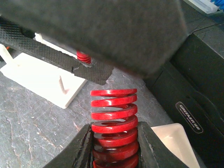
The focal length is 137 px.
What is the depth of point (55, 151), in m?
0.226
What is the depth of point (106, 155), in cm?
7.7
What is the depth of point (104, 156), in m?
0.077
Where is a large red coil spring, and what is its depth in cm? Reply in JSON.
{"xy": [113, 105], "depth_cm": 8.3}
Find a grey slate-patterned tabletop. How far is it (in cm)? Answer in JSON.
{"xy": [31, 122], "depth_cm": 24.5}
